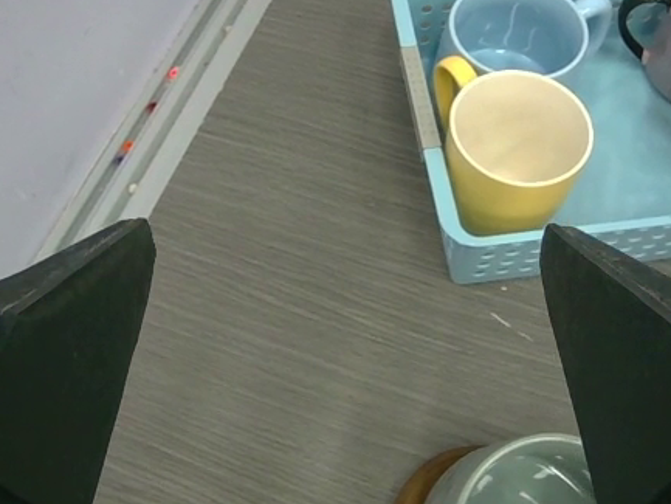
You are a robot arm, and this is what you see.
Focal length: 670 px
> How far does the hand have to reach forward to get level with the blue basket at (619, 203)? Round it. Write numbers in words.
nineteen centimetres
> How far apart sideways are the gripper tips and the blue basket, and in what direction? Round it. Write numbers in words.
nineteen centimetres right
